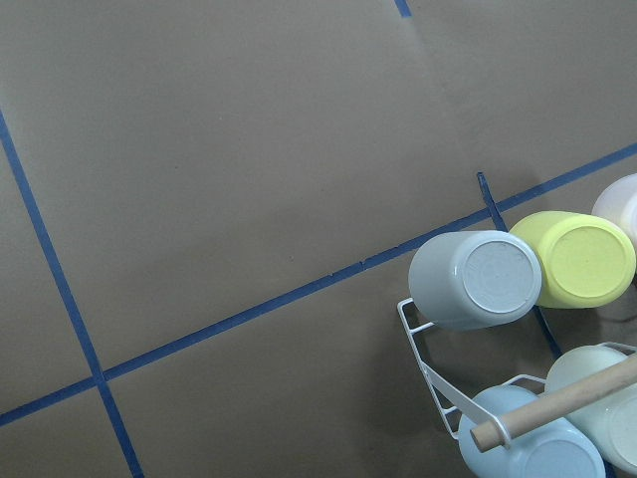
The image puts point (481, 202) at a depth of 444 millimeters.
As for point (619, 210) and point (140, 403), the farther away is point (140, 403).
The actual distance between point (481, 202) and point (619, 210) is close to 133 millimeters.
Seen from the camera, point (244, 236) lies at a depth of 438 millimeters.
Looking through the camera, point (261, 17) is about 450 millimeters away.
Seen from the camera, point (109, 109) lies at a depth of 443 millimeters.
